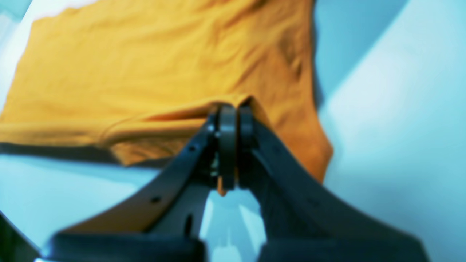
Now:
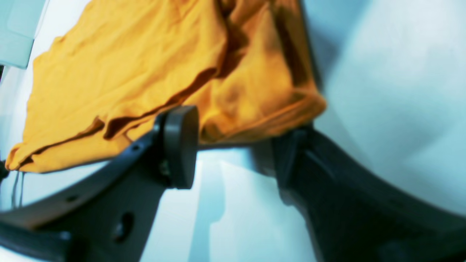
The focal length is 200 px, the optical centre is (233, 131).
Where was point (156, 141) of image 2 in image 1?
[211, 143]
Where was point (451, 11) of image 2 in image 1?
[376, 107]
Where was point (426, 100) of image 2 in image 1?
[354, 150]
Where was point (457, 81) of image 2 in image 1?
[370, 144]
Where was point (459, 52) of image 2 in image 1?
[374, 129]
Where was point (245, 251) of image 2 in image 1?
[232, 222]
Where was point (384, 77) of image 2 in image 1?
[337, 132]
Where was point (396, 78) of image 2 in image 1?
[342, 134]
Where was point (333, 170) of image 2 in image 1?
on the gripper
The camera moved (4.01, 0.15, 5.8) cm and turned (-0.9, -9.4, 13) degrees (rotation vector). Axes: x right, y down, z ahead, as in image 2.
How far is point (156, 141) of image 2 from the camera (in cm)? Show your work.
Match in image 1: (211, 143)
Lens distortion: small
With the camera's turn undone = (211, 143) rotated by (0.9, 9.4, -13) degrees = (247, 141)
Shift in x = 247 − 156 = 91 px
Pixels from centre = 247 − 233 = 14 px
Depth = (focal length × move right − pixels from centre × move ahead) ÷ shift = (200 × 4.01 − 14 × 5.8) ÷ 91 = (802 − 81.2) ÷ 91 = 720.8 ÷ 91 = 7.9 cm
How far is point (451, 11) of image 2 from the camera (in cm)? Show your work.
Match in image 1: (376, 107)
Lens distortion: too large to triangulate
Depth ≈ 8.5 cm
